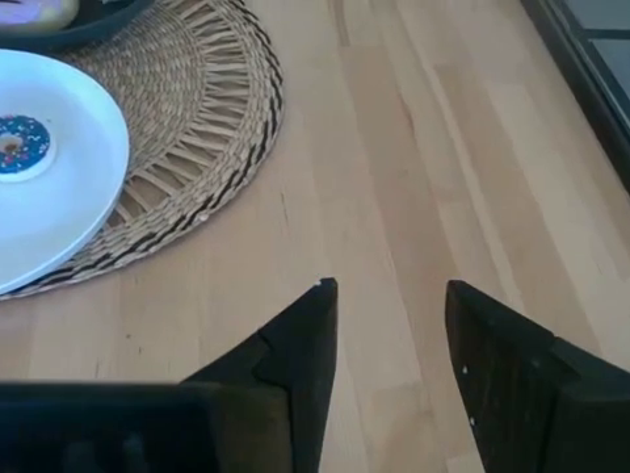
- How far to go forward till I'm level with the blue donut? No need to be exact.
- I'd say 18 cm.
- Side of the blue donut with respect to the end effector: left or right?
- My answer: left.
